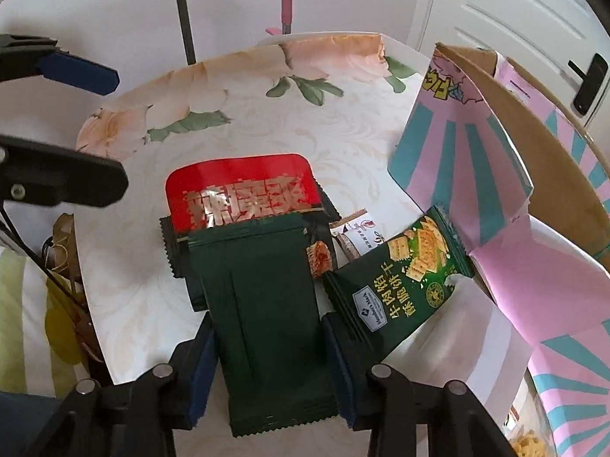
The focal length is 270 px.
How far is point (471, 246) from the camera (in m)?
0.126
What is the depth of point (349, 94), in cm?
22.1
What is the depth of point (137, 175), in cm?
17.0
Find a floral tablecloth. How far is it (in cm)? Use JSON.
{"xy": [226, 130], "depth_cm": 19.1}
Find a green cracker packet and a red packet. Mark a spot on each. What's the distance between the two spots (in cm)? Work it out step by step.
Green cracker packet: at (400, 280), depth: about 12.0 cm
Red packet: at (243, 197), depth: about 12.1 cm
Difference across the image: about 8.6 cm
Depth difference = 12.1 - 12.0 = 0.1 cm
Straight-line distance = sqrt(difference across the image^2 + depth difference^2) = sqrt(8.6^2 + 0.1^2) = 8.6 cm
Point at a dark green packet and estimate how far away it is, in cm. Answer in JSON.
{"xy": [269, 321], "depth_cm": 10.8}
